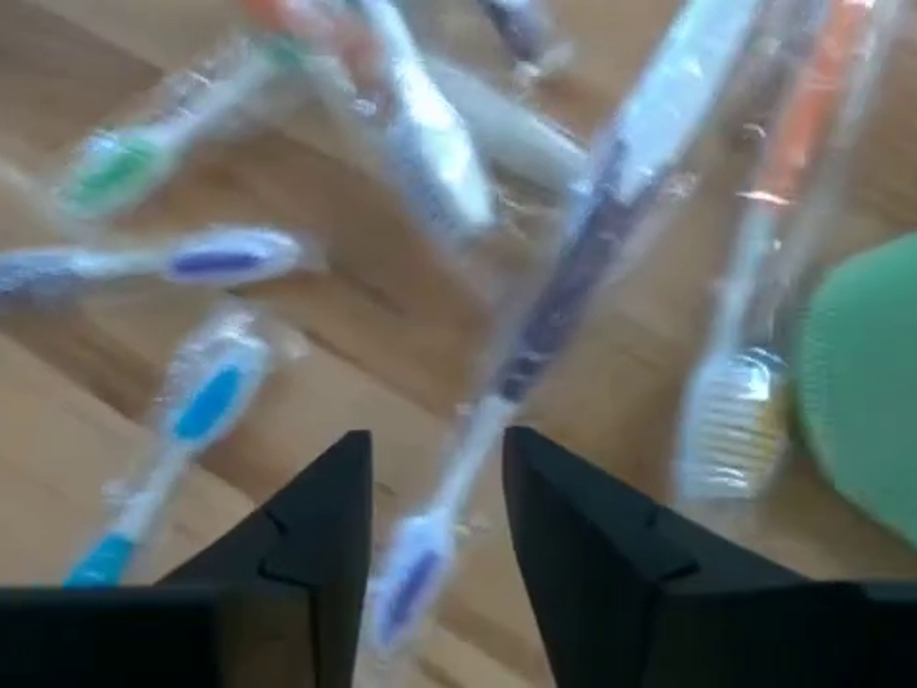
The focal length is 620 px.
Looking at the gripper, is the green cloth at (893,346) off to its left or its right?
Right.
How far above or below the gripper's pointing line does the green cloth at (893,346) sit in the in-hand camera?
Up 1.2 cm.
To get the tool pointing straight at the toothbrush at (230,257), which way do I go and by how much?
Left 4.8 cm; up 2.3 cm.
